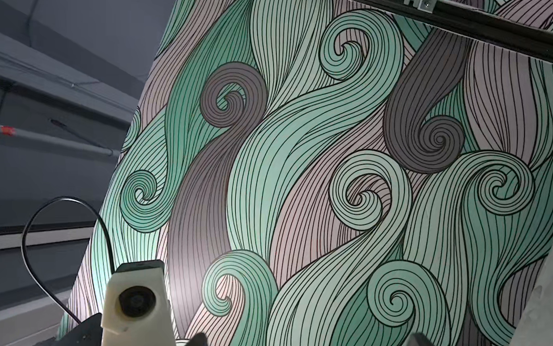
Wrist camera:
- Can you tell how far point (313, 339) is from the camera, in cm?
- 53.5 cm
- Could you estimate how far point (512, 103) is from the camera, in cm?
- 47.4 cm
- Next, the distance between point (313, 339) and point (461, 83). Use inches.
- 22.3 in
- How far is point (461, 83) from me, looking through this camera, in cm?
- 50.4 cm
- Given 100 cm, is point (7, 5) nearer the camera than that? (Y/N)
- N
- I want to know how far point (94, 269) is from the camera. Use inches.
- 28.1 in
